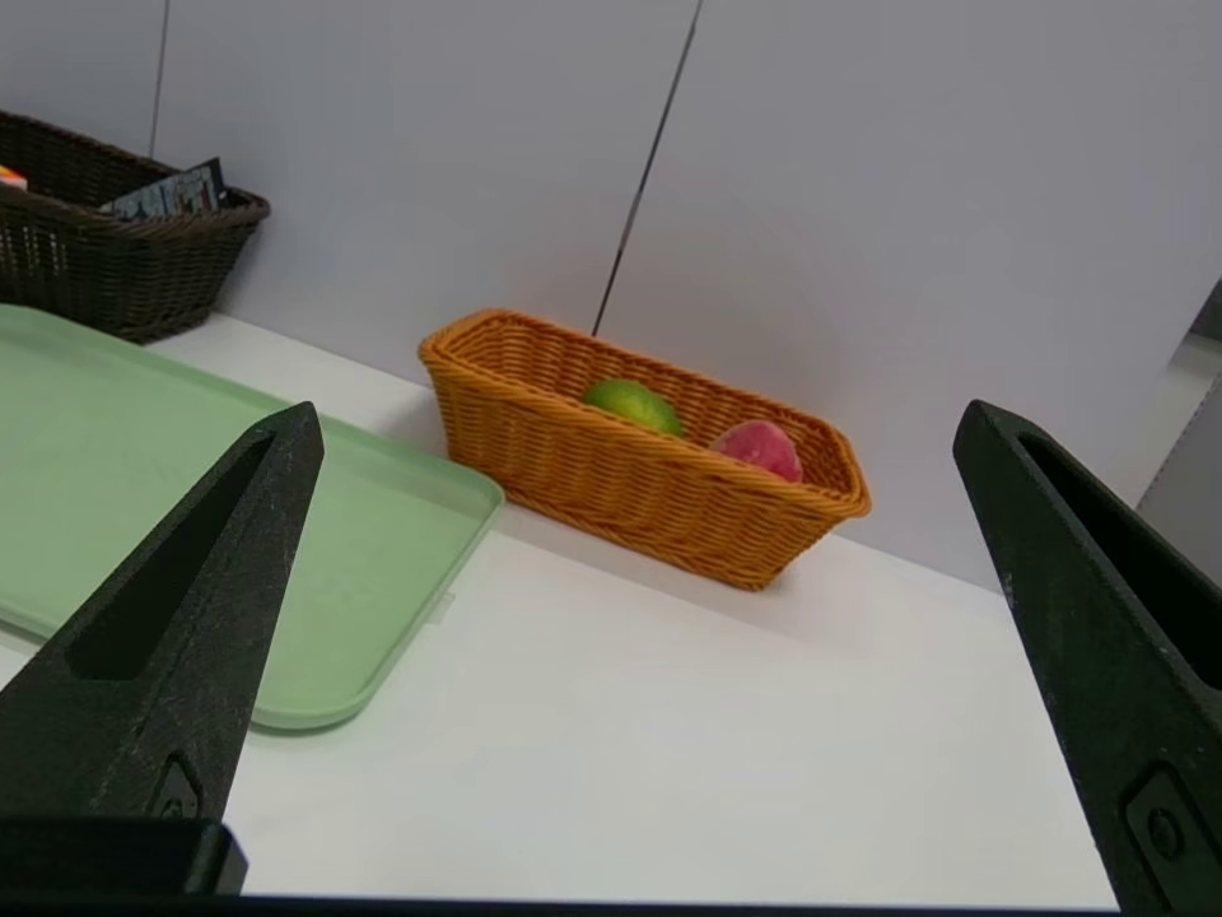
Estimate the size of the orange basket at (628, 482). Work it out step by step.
Real size ≈ 25.4 cm
Edges: (433, 381), (838, 523)
Apparent size = √((838 − 433)² + (523 − 381)²) = 429 px
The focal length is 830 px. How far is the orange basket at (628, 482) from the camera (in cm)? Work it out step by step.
Depth = focal length × real size ÷ apparent size = 830 × 25.4 ÷ 429 = 49.1 cm
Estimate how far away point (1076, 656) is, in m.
0.09
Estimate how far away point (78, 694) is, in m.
0.07
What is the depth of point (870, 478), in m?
0.66
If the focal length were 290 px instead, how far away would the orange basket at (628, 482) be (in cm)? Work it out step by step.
Depth = focal length × real size ÷ apparent size = 290 × 25.4 ÷ 429 = 17.2 cm
